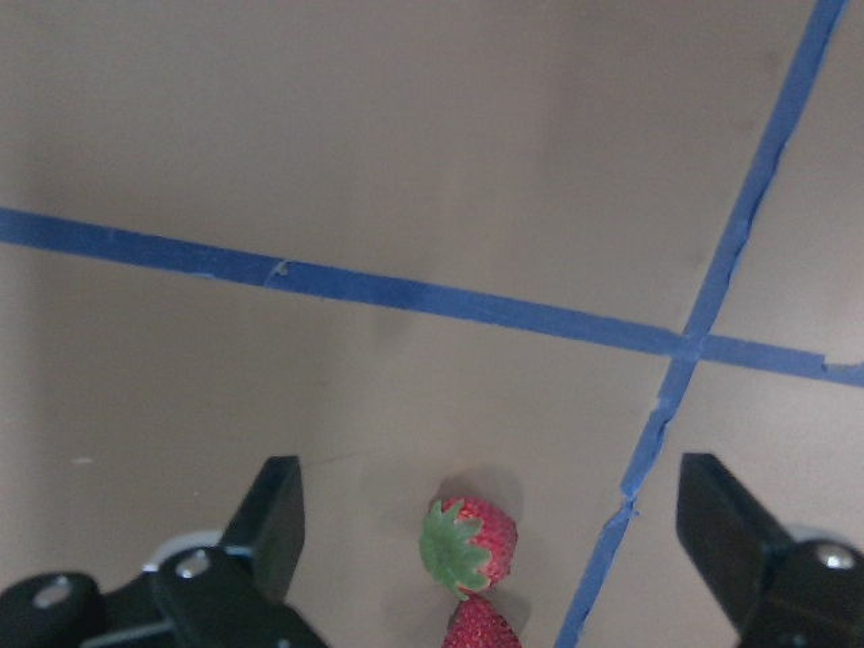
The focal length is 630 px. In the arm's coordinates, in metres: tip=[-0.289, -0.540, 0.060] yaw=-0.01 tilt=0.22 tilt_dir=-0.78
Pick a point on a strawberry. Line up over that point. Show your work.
Strawberry: at (469, 536)
Spot straight below the gripper: (455, 383)
Error right in the picture ≈ 0.000 m
Error up in the picture ≈ -0.043 m
Picture right, in the arm's axes = (cos(yaw), sin(yaw)) = (cos(-0.01), sin(-0.01)) = (1.000, -0.010)
Picture up, in the arm's axes = (-sin(yaw), cos(yaw)) = (0.010, 1.000)
Move = error right × picture right + error up × picture up = 0.000 × (1.000, -0.010) + (-0.043) × (0.010, 1.000) = (0.000, -0.043) m
Target = tip + move = (-0.289, -0.540) + (0.000, -0.043) = (-0.289, -0.583) m
Distance to move = √(0.000² + (-0.043)²) = 0.043 m
Already lined up (within 0.02 m)? 0.043 ≥ 0.02, so no
